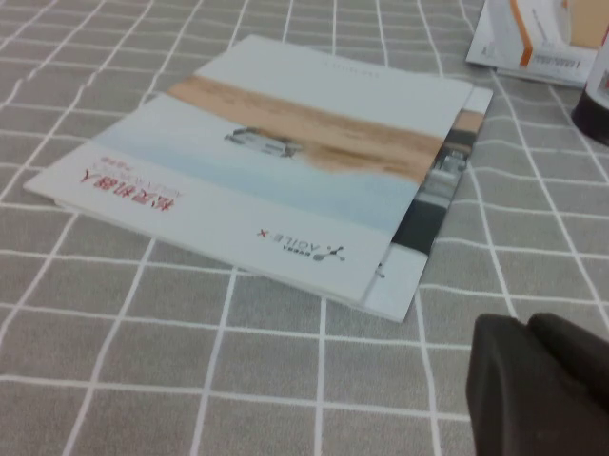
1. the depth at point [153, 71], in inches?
19.9in
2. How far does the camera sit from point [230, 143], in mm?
413mm
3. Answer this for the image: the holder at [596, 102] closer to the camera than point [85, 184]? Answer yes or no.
No
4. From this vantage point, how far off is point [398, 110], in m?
0.464m
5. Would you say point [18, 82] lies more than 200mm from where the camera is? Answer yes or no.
Yes
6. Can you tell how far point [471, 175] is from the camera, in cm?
40.0cm
